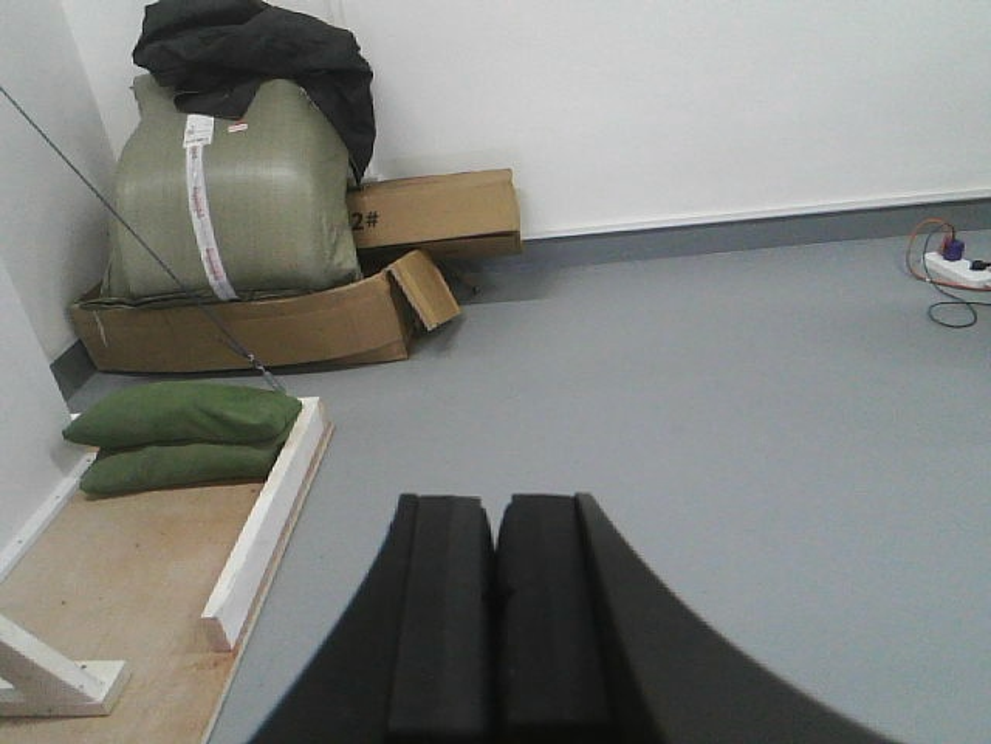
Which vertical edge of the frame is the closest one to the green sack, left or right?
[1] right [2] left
2

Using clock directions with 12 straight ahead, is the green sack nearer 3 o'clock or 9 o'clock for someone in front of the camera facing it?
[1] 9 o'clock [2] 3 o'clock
2

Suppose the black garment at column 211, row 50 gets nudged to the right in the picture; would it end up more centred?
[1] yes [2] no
1

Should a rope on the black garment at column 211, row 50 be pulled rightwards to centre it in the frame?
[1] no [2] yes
2

